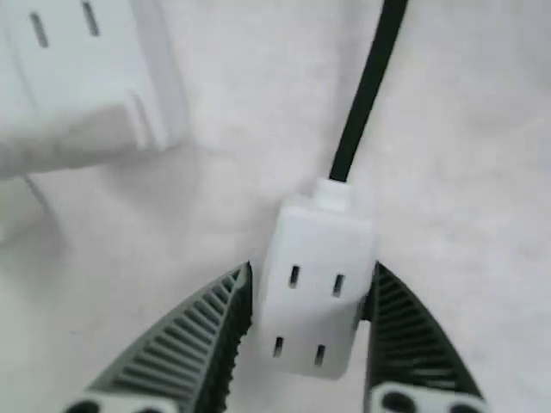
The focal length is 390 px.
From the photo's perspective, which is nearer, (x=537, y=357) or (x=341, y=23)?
(x=341, y=23)

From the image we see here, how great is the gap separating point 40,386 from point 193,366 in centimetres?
11.8

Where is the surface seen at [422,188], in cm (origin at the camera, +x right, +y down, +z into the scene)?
(4.4, -0.6, 11.9)

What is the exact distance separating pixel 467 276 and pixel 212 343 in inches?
3.40

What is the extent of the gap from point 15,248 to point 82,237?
0.086ft

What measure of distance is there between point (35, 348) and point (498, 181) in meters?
0.178

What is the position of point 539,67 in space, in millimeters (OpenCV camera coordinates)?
(70, -38, 104)

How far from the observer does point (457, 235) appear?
4.86 inches

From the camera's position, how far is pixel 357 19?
0.337ft

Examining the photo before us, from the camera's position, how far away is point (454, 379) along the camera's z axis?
81 mm

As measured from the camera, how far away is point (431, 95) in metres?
0.108

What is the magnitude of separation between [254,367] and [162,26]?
0.399ft

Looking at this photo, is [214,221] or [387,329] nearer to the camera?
[387,329]

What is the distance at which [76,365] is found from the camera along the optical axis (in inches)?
6.17

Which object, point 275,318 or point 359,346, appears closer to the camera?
point 275,318

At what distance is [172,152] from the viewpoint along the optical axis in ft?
0.394

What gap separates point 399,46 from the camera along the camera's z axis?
0.104 meters

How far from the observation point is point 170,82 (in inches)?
4.29

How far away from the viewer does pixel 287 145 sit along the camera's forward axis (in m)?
0.117

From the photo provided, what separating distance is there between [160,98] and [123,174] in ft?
0.103

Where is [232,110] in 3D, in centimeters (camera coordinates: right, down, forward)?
(-1.3, -2.9, 11.4)
